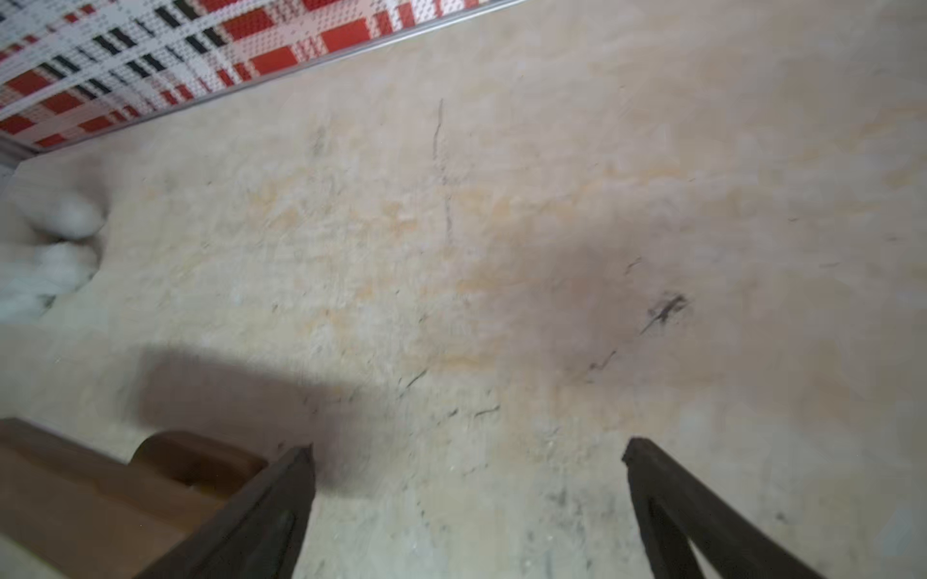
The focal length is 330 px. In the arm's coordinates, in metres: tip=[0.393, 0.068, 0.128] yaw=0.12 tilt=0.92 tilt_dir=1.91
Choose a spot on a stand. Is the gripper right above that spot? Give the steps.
Stand: pixel (100, 481)
Going straight down, the gripper lands at: (520, 457)
Offset right in the picture ≈ -0.205 m
Offset up in the picture ≈ -0.012 m
Picture right, in the arm's axes = (cos(yaw), sin(yaw)) = (cos(0.12), sin(0.12)) = (0.993, 0.120)
Picture up, in the arm's axes = (-sin(yaw), cos(yaw)) = (-0.120, 0.993)
Move = offset right · picture right + offset up · picture up = -0.205 · (0.993, 0.120) + (-0.012) · (-0.120, 0.993) = (-0.202, -0.037) m
New position = tip + move = (0.393, 0.068) + (-0.202, -0.037) = (0.191, 0.031) m
Distance to move = √((-0.202)² + (-0.037)²) = 0.205 m
Lined up (within 0.02 m)? 0.205 ≥ 0.02, so no
